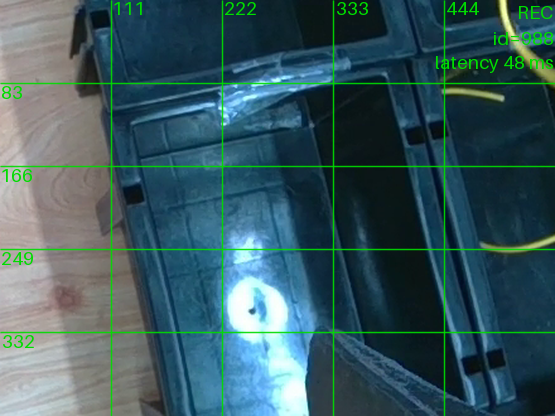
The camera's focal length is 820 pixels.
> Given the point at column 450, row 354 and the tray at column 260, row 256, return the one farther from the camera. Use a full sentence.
Between the point at column 450, row 354 and the tray at column 260, row 256, the one lying at greater depth is the tray at column 260, row 256.
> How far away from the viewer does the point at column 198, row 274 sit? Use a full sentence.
The photo places the point at column 198, row 274 at a depth of 0.377 m.
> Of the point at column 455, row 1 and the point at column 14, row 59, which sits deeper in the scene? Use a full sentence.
In this photo, of the point at column 455, row 1 and the point at column 14, row 59, the more distant one is the point at column 455, row 1.
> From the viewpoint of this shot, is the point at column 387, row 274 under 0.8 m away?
yes
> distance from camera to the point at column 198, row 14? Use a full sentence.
Seen from the camera, the point at column 198, row 14 lies at a depth of 0.389 m.
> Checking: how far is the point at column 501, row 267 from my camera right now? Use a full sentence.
The distance from the camera to the point at column 501, row 267 is 0.422 m.
